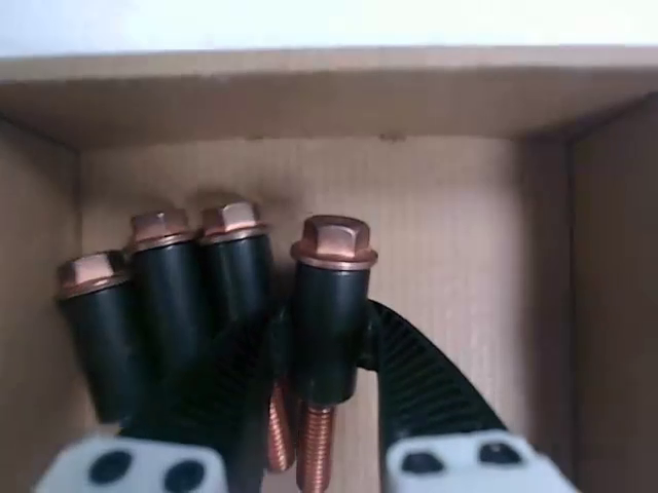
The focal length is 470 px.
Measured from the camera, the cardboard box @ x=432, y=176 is 0.146 metres away.
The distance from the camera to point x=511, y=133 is 0.143 metres.
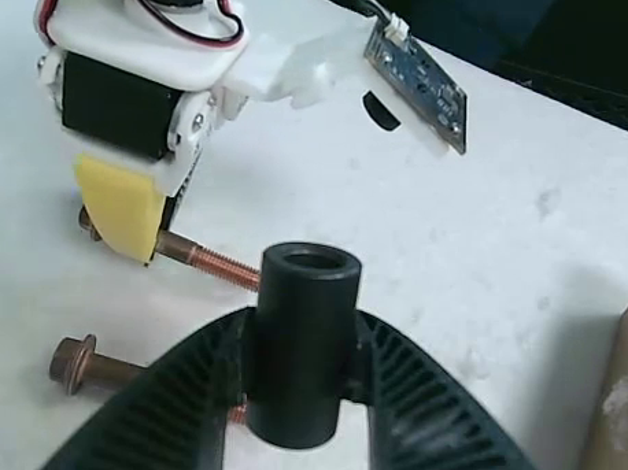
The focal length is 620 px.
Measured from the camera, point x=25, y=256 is 0.246 metres away.
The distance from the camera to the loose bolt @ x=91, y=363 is 0.202 metres.
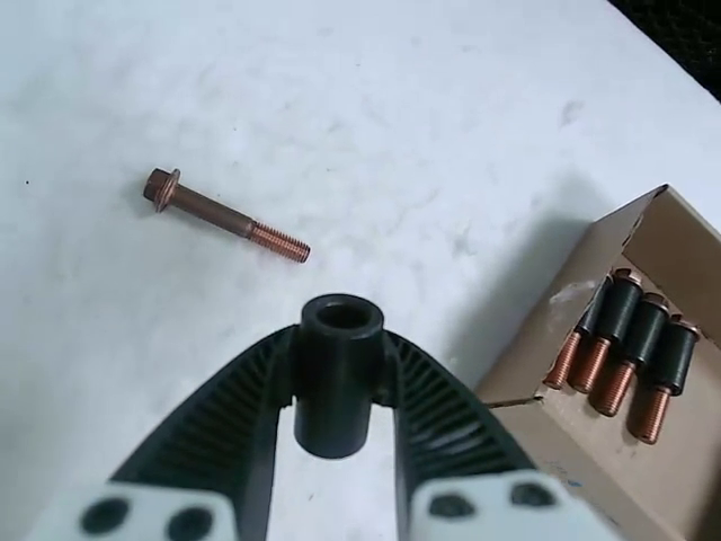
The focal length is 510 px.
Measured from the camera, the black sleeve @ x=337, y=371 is 0.118 metres away.
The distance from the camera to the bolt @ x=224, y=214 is 0.219 metres.
